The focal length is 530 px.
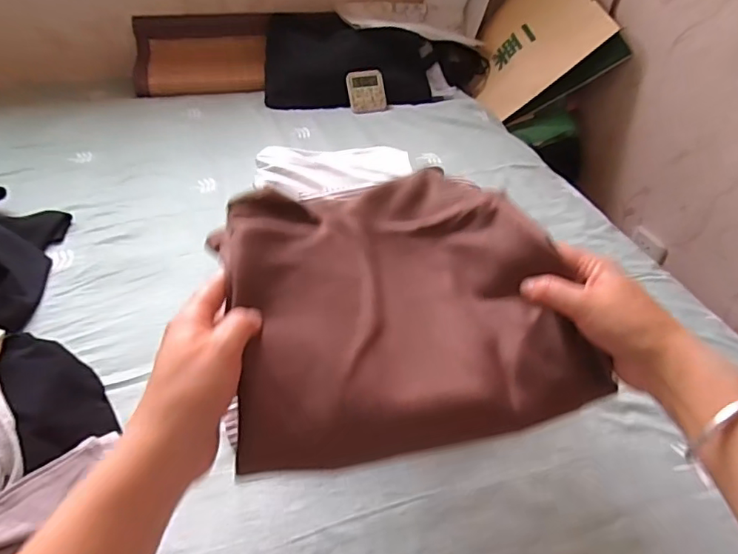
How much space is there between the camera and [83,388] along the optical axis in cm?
49.8

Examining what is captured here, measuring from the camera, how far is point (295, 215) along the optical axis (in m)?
0.425

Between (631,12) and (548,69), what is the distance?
0.577 feet

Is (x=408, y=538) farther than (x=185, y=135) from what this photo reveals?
No

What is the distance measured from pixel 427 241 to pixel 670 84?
795mm

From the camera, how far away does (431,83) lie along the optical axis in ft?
3.739

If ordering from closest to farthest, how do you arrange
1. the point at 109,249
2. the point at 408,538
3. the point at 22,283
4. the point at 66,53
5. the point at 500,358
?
the point at 500,358 → the point at 408,538 → the point at 22,283 → the point at 109,249 → the point at 66,53

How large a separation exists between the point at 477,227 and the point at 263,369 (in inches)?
8.21

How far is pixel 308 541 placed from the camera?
423 mm

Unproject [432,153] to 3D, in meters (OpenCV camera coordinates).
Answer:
(0.112, -0.217, 0.932)

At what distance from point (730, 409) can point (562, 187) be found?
61.6 centimetres

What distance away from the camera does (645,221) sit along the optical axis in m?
1.062

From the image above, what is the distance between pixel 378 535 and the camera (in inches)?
16.84

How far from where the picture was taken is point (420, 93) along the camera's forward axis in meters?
1.140

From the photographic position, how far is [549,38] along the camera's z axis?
1116 millimetres

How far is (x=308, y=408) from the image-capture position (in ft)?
1.108

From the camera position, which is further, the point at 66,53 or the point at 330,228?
the point at 66,53

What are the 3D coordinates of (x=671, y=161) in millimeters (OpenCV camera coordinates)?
(572, -218, 999)

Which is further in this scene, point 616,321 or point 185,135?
point 185,135

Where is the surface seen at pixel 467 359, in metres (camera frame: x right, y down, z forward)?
(0.071, 0.060, 0.383)

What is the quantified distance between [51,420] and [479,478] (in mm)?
371

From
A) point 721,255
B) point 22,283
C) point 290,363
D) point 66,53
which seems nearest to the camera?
point 290,363

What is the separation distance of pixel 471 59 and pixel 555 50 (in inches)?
7.85
